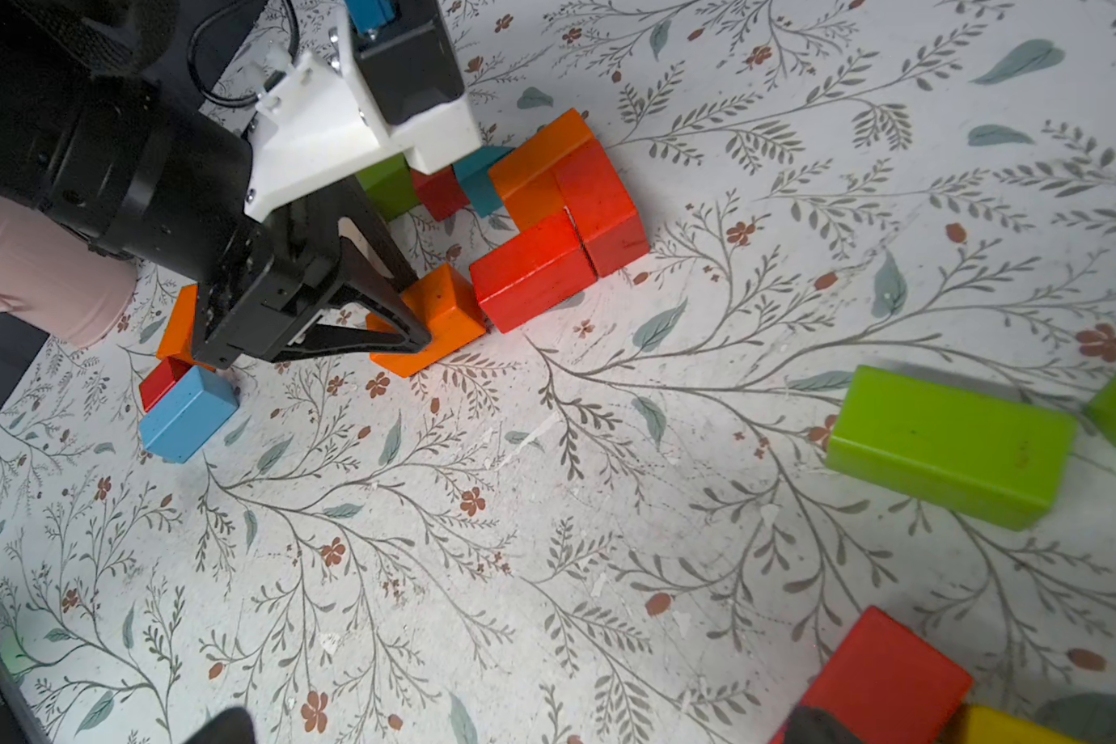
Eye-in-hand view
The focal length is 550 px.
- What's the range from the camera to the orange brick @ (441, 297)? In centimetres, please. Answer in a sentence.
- The orange brick @ (441, 297) lies at roughly 29.4 cm from the camera.
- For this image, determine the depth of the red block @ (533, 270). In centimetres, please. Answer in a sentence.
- The distance between the lens and the red block @ (533, 270) is 27.6 cm.
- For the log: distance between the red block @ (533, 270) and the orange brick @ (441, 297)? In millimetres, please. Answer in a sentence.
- The direct distance between the red block @ (533, 270) and the orange brick @ (441, 297) works out to 53 mm.
